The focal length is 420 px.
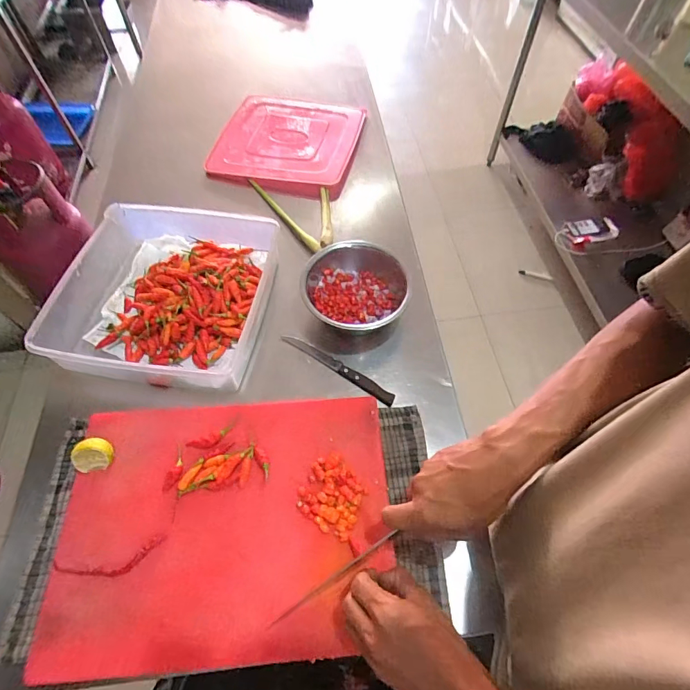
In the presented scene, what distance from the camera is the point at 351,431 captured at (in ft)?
1.826

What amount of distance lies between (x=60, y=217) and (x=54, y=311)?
93.7cm

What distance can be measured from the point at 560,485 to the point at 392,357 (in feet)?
1.092

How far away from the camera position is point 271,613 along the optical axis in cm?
44.2

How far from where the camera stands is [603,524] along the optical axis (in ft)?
0.940

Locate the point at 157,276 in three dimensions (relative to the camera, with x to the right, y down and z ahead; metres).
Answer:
(-0.297, -0.108, 0.660)

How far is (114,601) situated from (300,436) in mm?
265

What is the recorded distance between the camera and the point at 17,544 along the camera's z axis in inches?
21.12

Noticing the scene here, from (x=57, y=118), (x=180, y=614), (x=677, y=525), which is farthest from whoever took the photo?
(x=57, y=118)

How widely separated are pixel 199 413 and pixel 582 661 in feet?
1.534

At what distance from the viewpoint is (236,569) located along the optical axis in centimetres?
46.9

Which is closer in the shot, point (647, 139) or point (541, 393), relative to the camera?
point (541, 393)

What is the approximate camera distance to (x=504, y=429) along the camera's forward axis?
1.305 ft

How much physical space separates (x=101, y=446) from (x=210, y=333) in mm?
207

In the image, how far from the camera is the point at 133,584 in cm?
45.8

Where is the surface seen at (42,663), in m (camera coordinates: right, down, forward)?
(-0.304, 0.320, 0.418)

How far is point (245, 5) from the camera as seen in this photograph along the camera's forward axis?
112.3cm

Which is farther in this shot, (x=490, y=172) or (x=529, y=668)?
(x=490, y=172)

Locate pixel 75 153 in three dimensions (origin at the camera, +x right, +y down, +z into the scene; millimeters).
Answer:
(-1248, -886, 1927)

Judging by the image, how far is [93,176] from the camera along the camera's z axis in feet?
6.570

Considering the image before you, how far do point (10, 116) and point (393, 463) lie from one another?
209.8 cm

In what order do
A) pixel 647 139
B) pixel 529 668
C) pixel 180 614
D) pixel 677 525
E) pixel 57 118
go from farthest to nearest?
pixel 57 118
pixel 647 139
pixel 180 614
pixel 529 668
pixel 677 525

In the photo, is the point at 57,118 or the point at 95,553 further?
the point at 57,118
